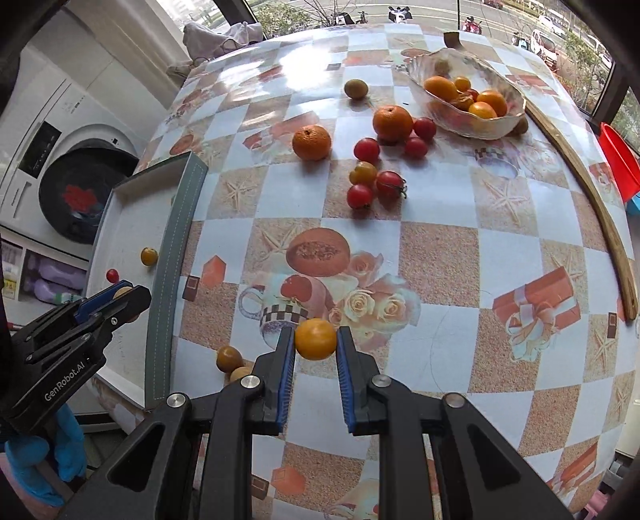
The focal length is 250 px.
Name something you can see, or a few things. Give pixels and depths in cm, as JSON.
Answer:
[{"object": "yellow-orange fruit", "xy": [315, 338], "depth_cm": 11.2}, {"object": "tabletop", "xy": [440, 260], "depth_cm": 16.9}]

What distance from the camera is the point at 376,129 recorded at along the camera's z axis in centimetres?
19.5

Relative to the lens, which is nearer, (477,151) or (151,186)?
(477,151)

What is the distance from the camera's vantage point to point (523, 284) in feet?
0.468

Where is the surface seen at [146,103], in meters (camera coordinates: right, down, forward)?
(-0.919, -0.933, 0.868)

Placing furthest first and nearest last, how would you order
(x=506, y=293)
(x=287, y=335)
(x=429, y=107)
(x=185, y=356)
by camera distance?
(x=185, y=356) > (x=429, y=107) > (x=506, y=293) > (x=287, y=335)

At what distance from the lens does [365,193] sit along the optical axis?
18.0 cm

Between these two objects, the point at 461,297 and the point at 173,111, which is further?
the point at 173,111

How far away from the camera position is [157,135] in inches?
14.16

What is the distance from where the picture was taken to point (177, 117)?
0.353 meters

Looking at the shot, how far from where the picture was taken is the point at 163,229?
0.862 feet

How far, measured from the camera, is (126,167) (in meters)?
0.495

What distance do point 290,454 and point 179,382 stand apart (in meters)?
0.134

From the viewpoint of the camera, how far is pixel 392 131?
186 millimetres

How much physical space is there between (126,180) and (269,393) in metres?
0.401

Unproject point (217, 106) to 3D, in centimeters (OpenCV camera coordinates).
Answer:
(-15.9, -27.4, 31.4)

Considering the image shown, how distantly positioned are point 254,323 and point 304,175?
14.4cm

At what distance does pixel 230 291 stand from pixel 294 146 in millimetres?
147
